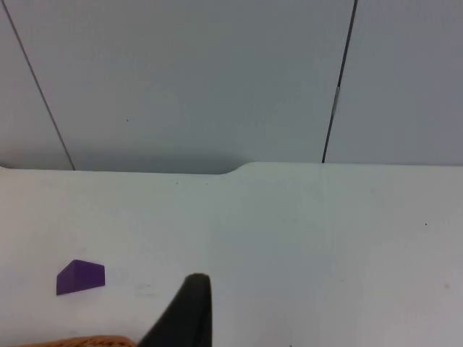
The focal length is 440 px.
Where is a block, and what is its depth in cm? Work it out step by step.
Location: (80, 277)
Edges: (56, 279), (104, 269)
Size in pixels = sqrt((104 - 56)^2 + (279 - 269)^2) = 49 px
True size: about 6.0 cm
Depth = focal length * true size / size in pixels = 440 * 6.0 / 49 = 53.9 cm
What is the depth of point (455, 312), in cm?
52.3
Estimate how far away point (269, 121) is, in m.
0.629
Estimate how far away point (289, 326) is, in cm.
51.7
